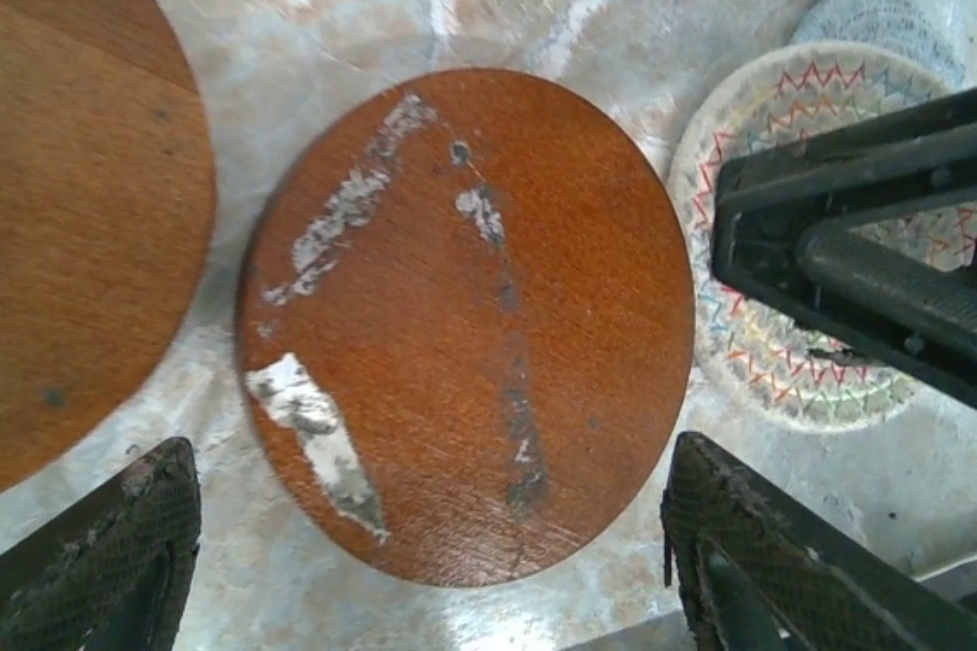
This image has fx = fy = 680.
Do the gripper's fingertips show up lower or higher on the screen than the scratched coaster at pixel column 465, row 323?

lower

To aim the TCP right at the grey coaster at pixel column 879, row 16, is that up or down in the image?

up

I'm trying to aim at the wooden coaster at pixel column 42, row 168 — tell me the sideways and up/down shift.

left 62 millimetres, then up 34 millimetres

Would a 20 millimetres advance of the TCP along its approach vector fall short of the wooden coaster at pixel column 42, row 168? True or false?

true

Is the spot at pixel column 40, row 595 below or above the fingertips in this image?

below

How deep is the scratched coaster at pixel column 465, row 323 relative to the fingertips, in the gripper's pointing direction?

about 46 millimetres

